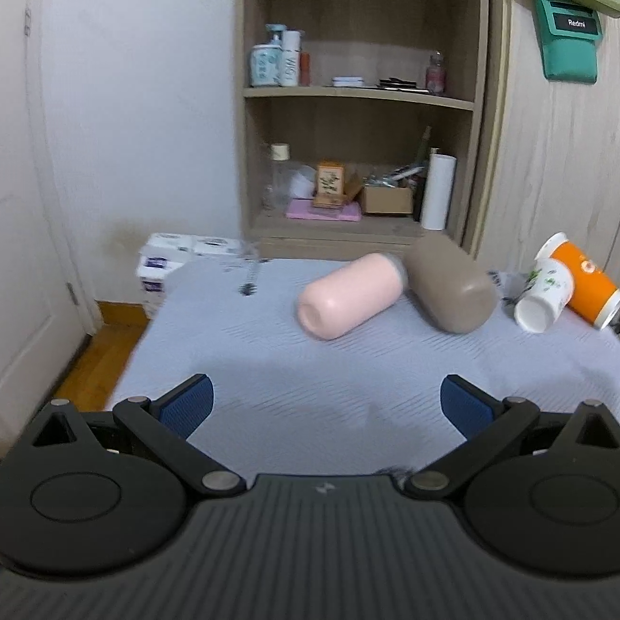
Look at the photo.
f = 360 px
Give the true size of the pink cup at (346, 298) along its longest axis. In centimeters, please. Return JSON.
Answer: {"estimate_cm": 12.3}
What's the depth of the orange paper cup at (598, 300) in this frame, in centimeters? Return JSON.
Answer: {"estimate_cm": 36.0}
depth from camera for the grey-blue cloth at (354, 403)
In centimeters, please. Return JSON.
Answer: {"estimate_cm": 28.8}
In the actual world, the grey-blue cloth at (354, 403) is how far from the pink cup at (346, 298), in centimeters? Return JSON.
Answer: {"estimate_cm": 10.1}
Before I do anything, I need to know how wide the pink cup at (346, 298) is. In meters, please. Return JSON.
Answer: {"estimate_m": 0.057}
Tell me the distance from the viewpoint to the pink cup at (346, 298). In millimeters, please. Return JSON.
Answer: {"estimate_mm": 337}
